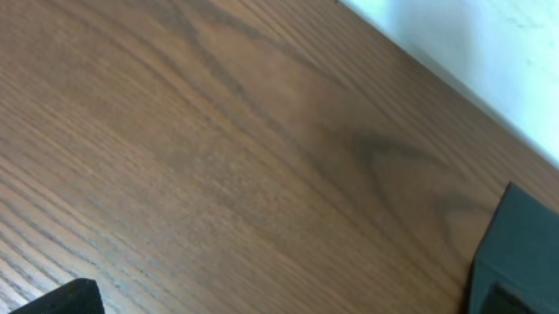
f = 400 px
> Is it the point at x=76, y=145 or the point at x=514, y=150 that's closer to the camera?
point at x=76, y=145
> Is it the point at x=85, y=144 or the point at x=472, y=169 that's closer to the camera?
point at x=85, y=144
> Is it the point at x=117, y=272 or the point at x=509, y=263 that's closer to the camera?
point at x=117, y=272
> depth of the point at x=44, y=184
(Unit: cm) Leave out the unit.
30.0
